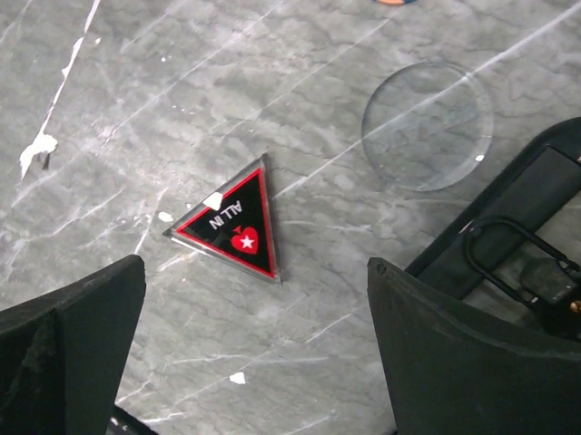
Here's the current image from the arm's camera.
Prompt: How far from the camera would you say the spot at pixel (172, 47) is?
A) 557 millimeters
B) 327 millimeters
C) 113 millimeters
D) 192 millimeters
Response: D

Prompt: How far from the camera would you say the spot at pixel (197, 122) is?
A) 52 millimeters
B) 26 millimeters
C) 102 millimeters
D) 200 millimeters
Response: D

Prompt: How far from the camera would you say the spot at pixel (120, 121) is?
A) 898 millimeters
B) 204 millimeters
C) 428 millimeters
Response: B

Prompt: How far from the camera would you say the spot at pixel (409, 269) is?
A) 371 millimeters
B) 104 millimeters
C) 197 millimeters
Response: C

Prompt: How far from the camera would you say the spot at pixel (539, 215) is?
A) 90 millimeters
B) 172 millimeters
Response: B

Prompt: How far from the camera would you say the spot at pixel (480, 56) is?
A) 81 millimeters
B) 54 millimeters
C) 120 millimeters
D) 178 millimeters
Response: D

